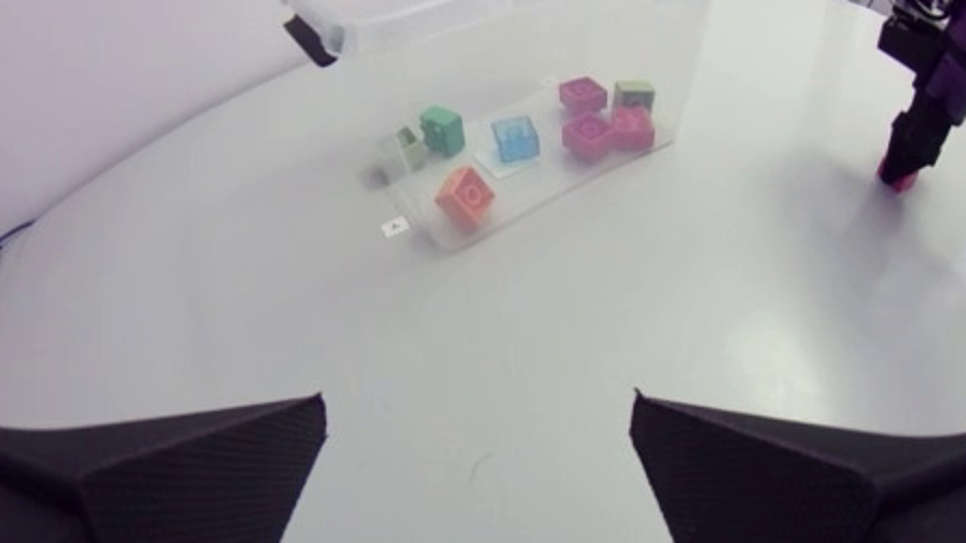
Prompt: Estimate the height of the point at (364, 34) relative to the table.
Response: About 174 mm

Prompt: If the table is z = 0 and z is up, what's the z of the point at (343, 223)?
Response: About 0 mm

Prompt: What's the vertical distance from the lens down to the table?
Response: About 247 mm

